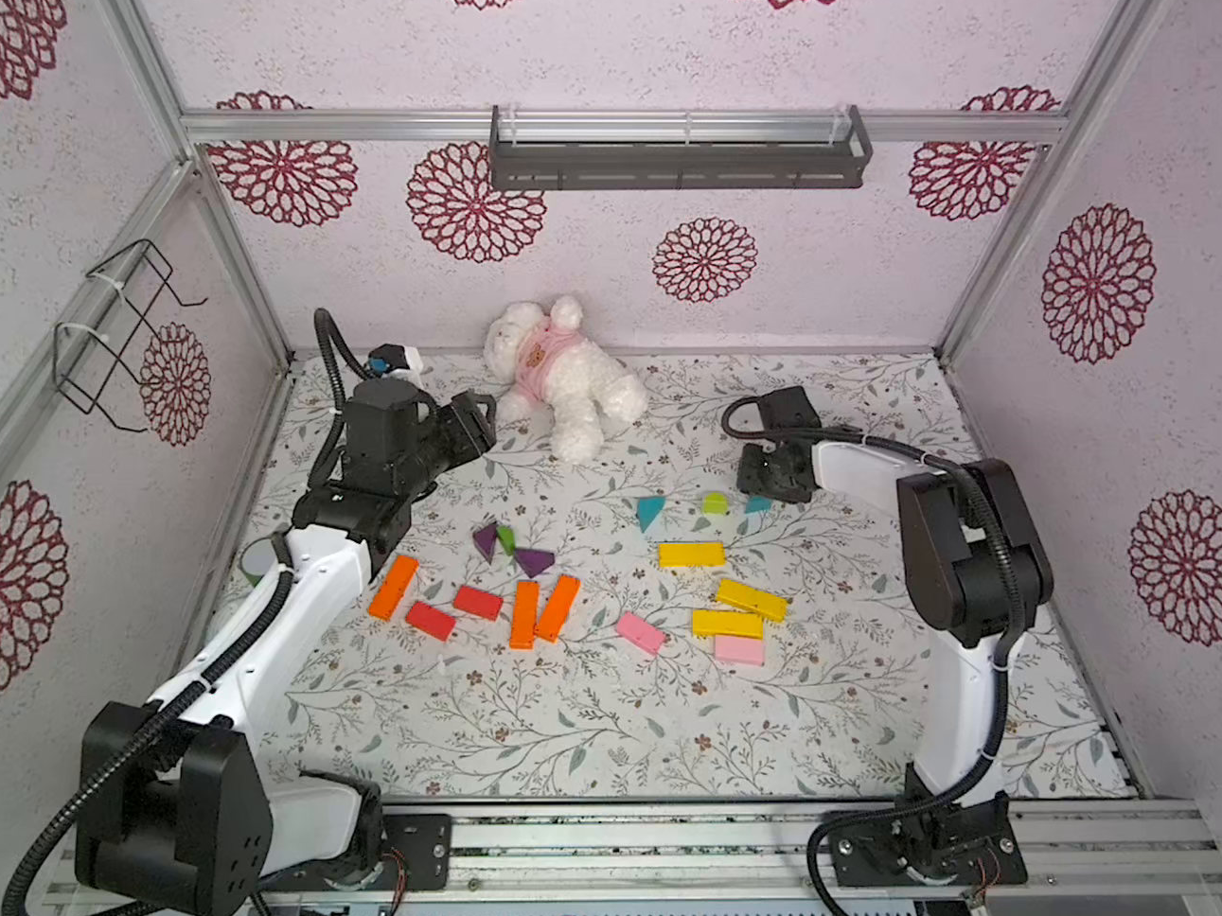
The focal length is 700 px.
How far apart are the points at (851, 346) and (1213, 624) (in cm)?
65.2
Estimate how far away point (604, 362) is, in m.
1.09
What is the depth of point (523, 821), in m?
0.79
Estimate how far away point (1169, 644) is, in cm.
82.3
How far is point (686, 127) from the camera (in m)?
0.94
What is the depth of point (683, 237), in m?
1.11
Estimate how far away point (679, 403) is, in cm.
116.3
